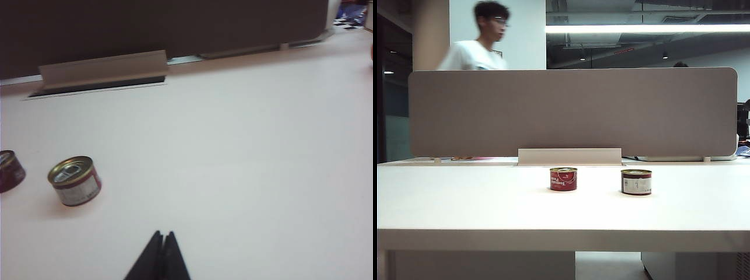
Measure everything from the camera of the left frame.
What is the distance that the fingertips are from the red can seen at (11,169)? 14.4 inches.
